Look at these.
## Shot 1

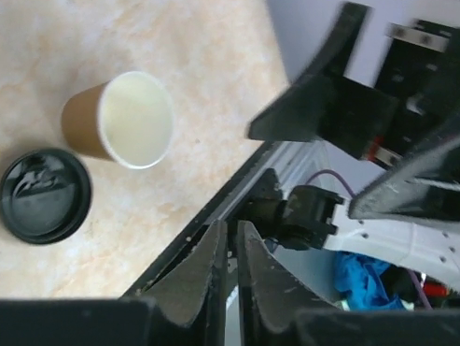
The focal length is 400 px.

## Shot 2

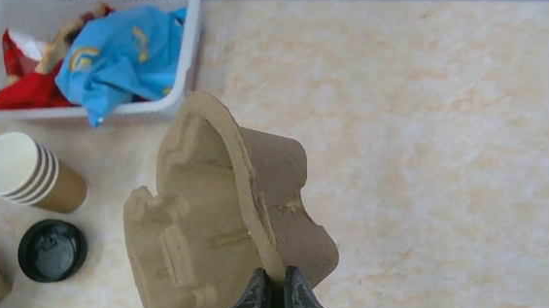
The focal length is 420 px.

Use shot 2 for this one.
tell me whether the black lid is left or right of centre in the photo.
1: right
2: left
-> 2: left
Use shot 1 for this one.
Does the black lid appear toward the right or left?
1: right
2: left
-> 2: left
